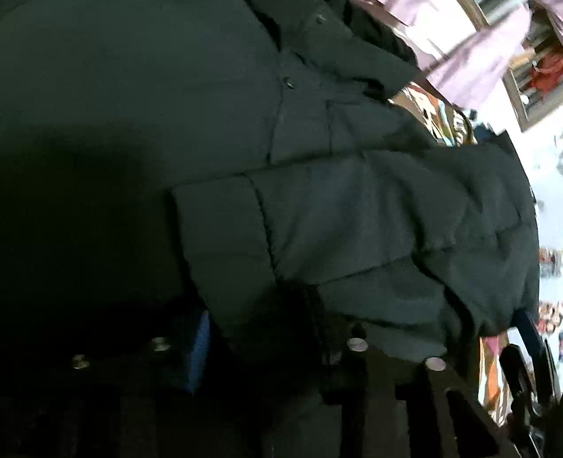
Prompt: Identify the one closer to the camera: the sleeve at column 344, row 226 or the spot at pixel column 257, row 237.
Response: The spot at pixel column 257, row 237 is nearer the lens.

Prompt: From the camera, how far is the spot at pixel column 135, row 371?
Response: Approximately 6.4 cm.

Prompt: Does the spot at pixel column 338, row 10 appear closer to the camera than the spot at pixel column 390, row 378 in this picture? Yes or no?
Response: No

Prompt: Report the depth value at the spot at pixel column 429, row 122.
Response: That's 82.2 cm.

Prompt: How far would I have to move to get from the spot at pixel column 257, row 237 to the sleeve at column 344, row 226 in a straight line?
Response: Roughly 5.1 cm.

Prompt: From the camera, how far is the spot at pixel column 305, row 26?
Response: Depth: 21.4 cm.

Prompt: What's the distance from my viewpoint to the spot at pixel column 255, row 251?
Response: It's 12.5 cm away.

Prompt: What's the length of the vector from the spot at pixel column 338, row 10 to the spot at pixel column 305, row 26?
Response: Straight line: 8.7 cm.

